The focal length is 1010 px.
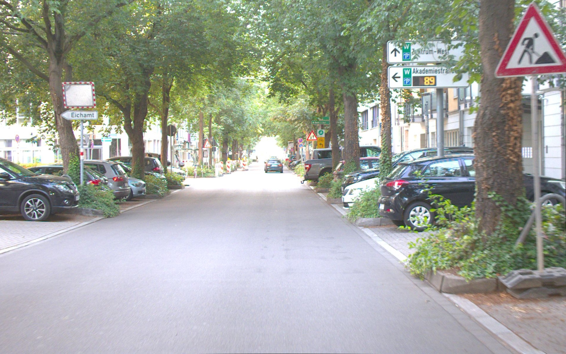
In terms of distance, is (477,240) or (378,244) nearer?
(477,240)

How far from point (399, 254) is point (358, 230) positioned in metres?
5.03

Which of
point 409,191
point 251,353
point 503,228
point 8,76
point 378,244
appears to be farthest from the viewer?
point 8,76

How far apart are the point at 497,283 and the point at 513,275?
25 centimetres

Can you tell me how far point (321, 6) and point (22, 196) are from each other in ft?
30.3

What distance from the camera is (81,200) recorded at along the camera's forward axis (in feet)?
85.9

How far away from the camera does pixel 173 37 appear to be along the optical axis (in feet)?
122

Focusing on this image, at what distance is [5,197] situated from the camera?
84.1 feet

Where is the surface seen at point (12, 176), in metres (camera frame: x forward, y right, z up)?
(25.60, -6.80, -0.09)

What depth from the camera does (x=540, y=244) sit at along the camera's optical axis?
11.3 m

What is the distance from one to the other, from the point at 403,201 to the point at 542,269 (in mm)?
9399

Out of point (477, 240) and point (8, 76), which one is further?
point (8, 76)

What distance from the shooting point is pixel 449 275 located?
11.6m

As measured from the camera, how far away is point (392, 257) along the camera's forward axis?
15697 millimetres

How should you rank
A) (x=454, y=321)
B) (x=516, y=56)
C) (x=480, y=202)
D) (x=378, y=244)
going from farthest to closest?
(x=378, y=244) > (x=480, y=202) > (x=516, y=56) > (x=454, y=321)

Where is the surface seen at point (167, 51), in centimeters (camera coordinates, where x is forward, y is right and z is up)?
(3713, -419, 446)

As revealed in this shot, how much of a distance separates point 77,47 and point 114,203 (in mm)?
5008

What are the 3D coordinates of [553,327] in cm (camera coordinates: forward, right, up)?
(904, 243, -137)

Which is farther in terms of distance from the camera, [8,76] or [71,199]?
[8,76]

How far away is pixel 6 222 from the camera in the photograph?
2433 cm

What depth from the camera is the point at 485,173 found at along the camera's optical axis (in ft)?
38.0

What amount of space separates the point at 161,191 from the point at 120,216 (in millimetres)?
13432

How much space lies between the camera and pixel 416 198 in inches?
800
